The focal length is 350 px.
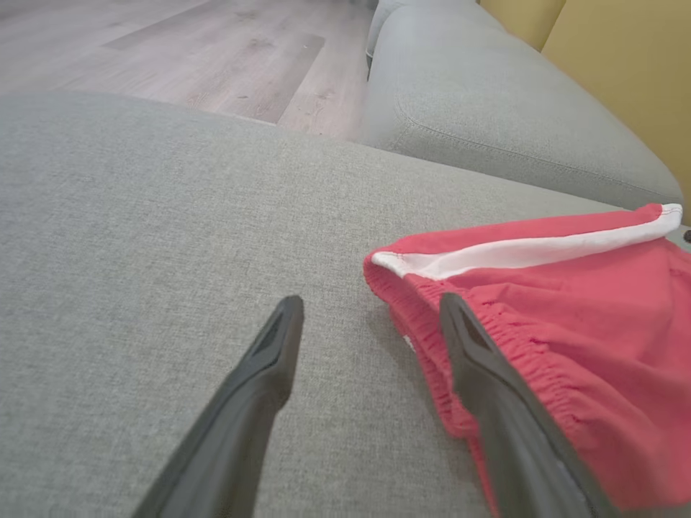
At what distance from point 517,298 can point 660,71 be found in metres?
0.965

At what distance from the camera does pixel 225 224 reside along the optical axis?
21.2 centimetres

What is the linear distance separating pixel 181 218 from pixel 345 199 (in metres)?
0.106

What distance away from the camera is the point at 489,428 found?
0.071 metres

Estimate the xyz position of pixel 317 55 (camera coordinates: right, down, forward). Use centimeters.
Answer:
(-13.9, -101.7, 179.2)

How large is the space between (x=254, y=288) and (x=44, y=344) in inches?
3.41

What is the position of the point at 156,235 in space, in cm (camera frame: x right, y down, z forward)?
(-10.2, -1.3, 19.7)

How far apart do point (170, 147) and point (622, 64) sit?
1.108 metres

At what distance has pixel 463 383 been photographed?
0.266ft

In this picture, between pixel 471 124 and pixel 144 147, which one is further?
pixel 471 124

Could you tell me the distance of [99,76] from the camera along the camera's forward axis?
117.3 cm

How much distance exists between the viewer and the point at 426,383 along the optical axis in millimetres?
155

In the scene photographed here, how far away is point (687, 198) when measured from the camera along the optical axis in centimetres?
59.9

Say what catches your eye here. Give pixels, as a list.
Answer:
- garment (593, 338)

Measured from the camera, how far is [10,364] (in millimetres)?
137

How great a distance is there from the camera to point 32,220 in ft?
0.633

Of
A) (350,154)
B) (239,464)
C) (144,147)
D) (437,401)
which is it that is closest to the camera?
(239,464)
